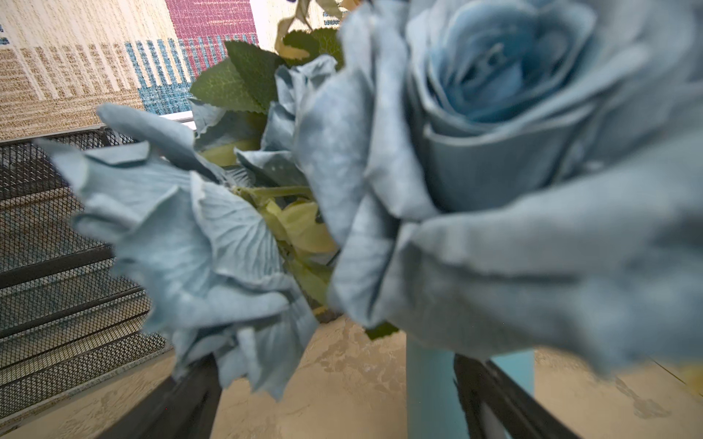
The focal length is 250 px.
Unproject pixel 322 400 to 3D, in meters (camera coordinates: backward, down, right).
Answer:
(-0.332, 0.237, -0.023)

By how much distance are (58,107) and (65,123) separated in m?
0.02

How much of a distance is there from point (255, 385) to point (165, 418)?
27mm

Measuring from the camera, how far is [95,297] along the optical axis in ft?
1.39

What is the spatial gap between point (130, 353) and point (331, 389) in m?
0.36

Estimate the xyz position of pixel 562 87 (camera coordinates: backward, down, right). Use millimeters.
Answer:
(-41, -20, 38)

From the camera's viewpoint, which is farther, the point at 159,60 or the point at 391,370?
the point at 159,60

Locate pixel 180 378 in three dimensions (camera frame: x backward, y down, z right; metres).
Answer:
(-0.074, 0.047, -0.048)

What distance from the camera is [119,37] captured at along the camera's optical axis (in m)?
0.37

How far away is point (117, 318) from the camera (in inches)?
17.51

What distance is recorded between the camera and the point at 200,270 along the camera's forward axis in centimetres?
7.3

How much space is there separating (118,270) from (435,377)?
164 millimetres

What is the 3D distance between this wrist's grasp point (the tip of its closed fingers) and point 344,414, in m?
0.29

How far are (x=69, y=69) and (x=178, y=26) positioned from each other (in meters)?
0.16

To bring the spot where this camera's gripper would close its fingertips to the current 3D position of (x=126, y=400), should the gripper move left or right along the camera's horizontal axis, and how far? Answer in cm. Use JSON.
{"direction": "left", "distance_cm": 33.5}

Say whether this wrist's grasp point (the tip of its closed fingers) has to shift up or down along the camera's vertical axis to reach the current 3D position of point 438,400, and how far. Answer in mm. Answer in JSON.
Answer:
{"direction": "down", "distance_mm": 58}

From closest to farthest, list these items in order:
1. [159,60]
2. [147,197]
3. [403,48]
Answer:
[403,48] < [147,197] < [159,60]

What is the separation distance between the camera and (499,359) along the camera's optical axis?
5.13 inches

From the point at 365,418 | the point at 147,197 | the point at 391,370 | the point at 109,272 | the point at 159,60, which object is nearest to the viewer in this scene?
the point at 147,197

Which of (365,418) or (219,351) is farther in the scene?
(365,418)

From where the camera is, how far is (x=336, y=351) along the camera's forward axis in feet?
1.31

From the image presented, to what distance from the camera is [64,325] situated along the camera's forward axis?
1.353ft

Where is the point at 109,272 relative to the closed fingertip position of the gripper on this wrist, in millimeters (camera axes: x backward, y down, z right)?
(-333, 47, -401)

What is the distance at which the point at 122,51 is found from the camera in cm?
37.1

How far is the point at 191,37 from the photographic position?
406 mm

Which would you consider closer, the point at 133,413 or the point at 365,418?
the point at 133,413

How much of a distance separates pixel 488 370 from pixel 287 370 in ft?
0.23
